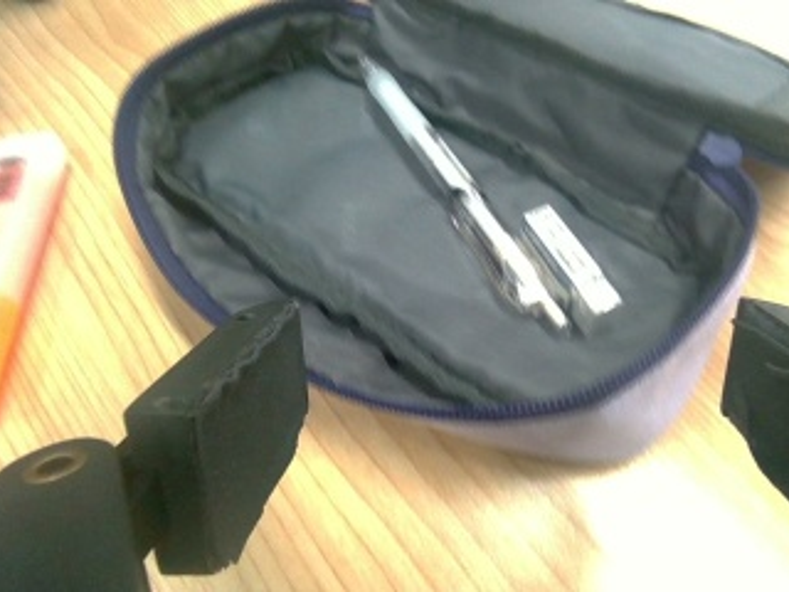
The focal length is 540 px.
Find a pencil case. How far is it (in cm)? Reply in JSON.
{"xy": [597, 104], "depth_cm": 20.0}
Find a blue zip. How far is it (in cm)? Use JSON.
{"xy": [721, 173], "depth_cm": 18.1}
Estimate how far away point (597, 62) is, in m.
0.194
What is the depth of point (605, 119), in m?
0.200
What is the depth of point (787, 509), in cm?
15.6
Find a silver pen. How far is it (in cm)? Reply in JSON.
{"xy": [516, 282], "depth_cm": 18.0}
